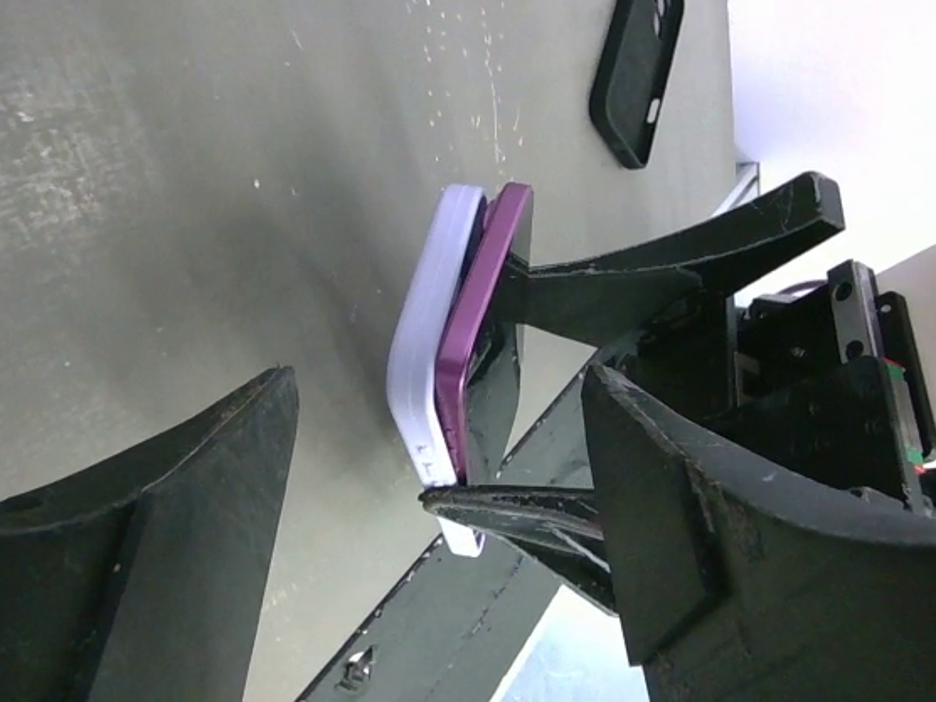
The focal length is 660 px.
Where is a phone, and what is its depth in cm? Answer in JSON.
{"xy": [463, 394], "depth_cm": 16.5}
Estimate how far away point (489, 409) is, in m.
0.22
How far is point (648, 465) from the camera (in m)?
0.10
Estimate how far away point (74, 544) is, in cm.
6.1
